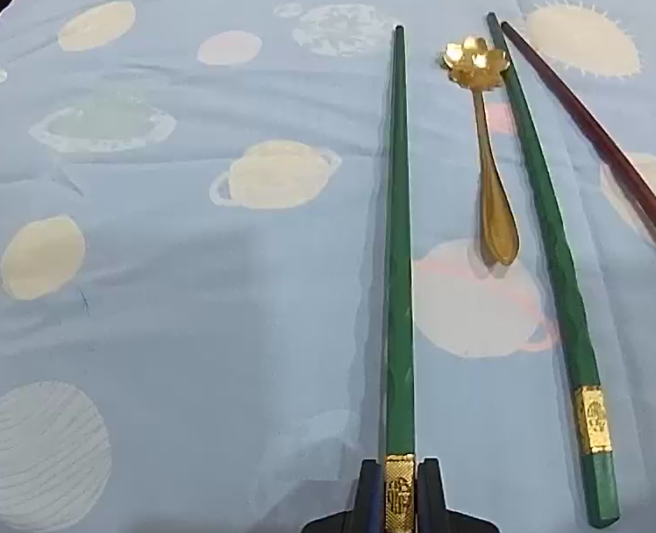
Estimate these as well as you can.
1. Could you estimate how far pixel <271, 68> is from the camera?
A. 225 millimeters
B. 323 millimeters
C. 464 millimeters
A
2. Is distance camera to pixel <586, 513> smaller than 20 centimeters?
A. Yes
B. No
A
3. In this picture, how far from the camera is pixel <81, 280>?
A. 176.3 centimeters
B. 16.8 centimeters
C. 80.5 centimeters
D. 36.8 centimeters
B
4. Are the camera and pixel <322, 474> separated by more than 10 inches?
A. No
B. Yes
A
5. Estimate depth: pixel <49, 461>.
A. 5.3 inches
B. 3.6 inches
A
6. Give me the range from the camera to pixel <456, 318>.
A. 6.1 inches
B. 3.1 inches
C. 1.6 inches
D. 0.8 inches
A
